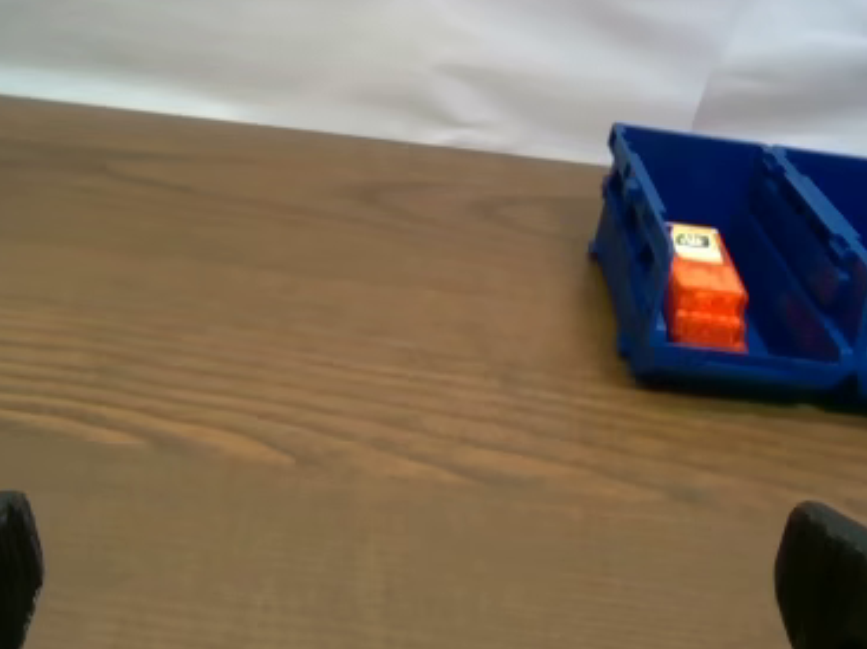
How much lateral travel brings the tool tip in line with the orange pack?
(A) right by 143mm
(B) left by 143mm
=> (A)
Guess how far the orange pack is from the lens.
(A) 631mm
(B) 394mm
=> (B)
